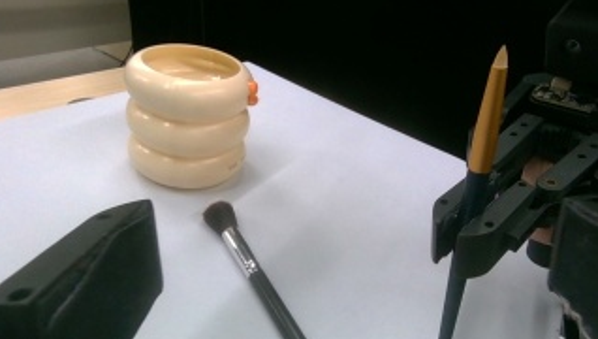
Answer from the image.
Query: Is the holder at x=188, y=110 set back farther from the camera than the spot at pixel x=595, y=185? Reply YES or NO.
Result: YES.
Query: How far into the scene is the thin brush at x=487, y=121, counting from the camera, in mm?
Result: 136mm.
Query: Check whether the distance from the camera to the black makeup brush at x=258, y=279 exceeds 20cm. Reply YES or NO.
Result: YES.
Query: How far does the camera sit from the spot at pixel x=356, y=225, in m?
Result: 0.363m.
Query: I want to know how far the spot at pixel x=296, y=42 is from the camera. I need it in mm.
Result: 1213mm.
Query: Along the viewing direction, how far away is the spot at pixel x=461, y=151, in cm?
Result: 98.5cm.
